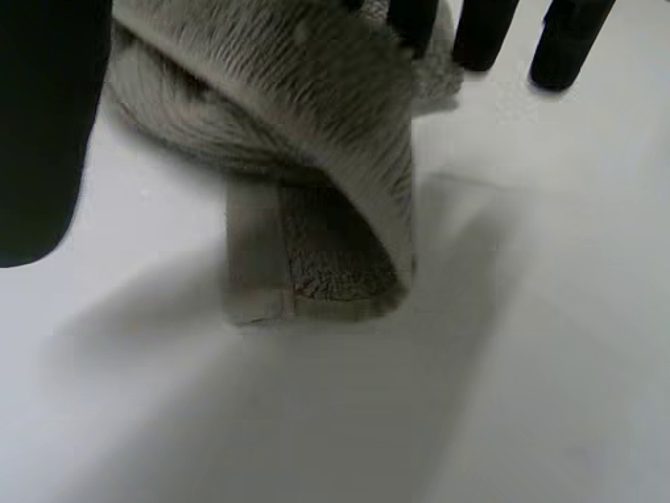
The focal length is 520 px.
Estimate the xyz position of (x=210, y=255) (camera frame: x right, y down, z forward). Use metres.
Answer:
(-0.044, 0.001, 0.183)

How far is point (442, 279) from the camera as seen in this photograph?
19.7cm

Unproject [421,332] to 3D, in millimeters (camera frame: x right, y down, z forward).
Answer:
(30, 28, 185)

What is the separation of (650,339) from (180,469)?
0.575 feet

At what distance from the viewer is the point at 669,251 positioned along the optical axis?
23.1 cm

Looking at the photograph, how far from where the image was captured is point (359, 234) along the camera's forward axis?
0.641 ft

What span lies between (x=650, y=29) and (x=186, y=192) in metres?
0.445

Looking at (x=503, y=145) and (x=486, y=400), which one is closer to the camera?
(x=486, y=400)

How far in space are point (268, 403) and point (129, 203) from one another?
0.087m

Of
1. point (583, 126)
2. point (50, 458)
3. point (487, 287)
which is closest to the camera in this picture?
point (50, 458)

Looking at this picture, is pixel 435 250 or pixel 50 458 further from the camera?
pixel 435 250

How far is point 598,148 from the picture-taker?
0.270 meters

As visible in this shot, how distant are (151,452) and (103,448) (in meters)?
0.013

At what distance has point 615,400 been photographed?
186 millimetres

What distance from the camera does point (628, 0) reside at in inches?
19.60

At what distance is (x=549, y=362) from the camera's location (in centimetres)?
18.9

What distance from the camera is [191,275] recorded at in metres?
0.179

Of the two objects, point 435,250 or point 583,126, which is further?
point 583,126

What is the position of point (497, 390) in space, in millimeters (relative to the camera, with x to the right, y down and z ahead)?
(55, 47, 180)

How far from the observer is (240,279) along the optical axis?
0.179 m

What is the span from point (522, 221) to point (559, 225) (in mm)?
18

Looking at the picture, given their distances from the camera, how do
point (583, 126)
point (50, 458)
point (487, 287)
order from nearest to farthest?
point (50, 458)
point (487, 287)
point (583, 126)

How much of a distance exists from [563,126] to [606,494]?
181 mm
